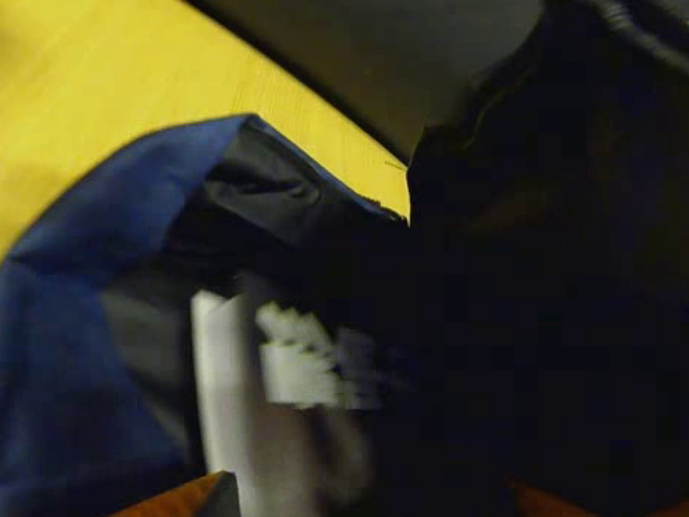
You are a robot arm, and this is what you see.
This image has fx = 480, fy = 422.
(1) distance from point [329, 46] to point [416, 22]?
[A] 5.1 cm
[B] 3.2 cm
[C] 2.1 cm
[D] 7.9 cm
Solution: D
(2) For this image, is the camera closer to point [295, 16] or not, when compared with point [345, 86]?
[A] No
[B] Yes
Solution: B
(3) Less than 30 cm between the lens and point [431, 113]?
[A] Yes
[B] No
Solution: B
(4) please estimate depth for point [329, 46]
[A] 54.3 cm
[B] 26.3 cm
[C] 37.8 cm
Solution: C
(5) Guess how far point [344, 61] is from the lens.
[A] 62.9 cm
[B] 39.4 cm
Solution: B
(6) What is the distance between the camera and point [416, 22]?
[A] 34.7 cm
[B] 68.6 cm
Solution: A
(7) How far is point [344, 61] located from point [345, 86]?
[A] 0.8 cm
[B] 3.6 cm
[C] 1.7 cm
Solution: B
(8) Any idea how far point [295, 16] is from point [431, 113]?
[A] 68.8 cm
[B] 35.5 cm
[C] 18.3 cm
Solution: C
